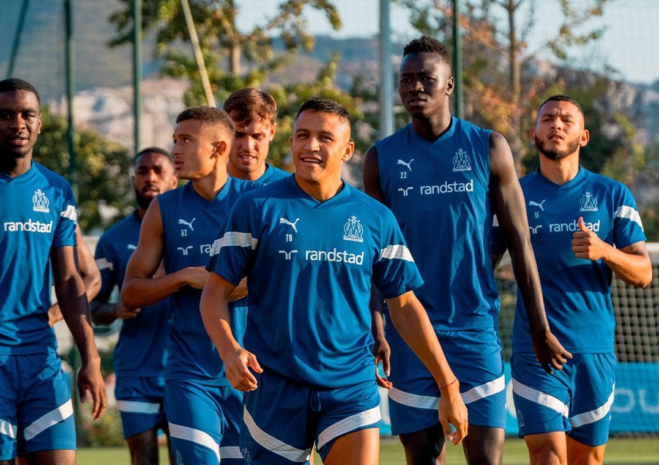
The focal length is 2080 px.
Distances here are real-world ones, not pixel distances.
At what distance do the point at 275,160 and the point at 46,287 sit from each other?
18.3 meters

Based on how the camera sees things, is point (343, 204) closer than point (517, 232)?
Yes

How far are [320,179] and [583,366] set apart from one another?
3.69 meters

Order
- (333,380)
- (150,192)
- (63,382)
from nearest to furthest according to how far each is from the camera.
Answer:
1. (333,380)
2. (63,382)
3. (150,192)

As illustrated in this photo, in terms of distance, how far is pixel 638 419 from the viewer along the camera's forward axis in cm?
2384

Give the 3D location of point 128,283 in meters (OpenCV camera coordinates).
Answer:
(-1.07, 0.27, 11.09)

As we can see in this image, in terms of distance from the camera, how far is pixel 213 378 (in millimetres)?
10967

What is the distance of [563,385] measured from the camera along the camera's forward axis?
12247mm

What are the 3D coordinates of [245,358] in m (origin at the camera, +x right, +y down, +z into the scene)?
(-0.33, 0.50, 8.23)

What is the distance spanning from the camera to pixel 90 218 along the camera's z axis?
89.6 ft

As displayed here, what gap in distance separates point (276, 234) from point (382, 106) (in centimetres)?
1498

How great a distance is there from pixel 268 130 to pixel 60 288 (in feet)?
7.51

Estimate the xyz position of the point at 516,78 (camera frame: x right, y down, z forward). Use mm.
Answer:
(3524, -2890, 39076)

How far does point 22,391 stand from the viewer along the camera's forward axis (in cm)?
1032

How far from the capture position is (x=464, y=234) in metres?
10.8

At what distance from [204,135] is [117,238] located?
3.43 meters

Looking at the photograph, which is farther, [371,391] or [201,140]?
[201,140]

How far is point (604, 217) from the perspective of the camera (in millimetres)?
12696

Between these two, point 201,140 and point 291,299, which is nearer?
point 291,299

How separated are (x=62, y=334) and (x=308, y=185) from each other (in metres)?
15.2

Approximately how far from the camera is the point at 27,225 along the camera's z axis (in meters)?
10.6

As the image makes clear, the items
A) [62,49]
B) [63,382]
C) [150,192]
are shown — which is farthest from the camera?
[62,49]

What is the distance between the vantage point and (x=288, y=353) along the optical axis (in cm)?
895
